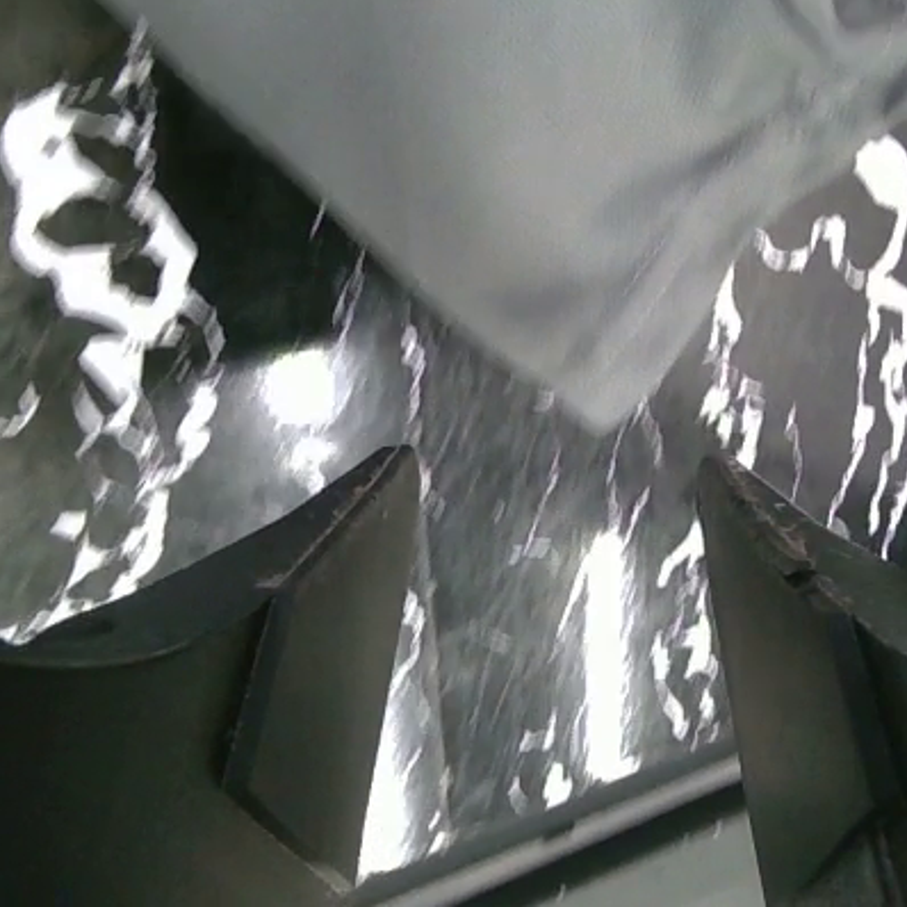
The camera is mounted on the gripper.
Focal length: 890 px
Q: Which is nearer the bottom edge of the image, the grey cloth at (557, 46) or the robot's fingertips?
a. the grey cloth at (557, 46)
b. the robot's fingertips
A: b
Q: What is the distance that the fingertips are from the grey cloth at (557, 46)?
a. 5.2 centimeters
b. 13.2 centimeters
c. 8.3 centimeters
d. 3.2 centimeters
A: c
